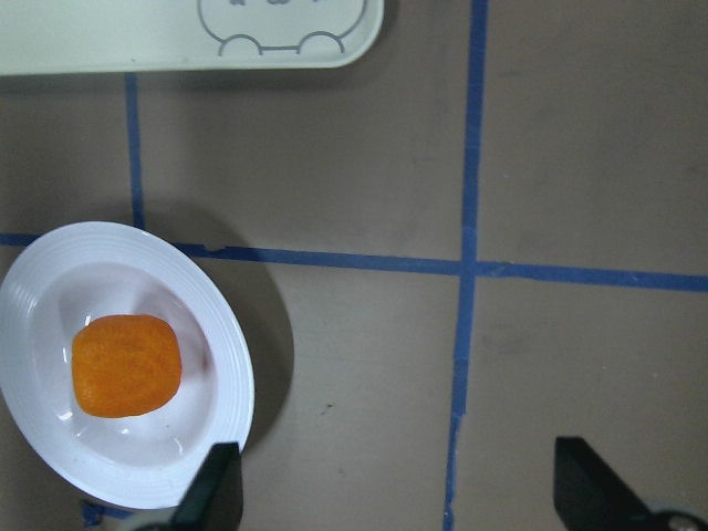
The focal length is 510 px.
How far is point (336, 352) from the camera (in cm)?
36.6
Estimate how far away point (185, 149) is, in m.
0.365
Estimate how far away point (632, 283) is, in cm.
31.1
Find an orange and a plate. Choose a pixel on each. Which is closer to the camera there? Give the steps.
Orange: pixel (126, 364), depth ≈ 33.2 cm
Plate: pixel (84, 271), depth ≈ 37.7 cm
Comparison: 33.2 < 37.7
Answer: orange
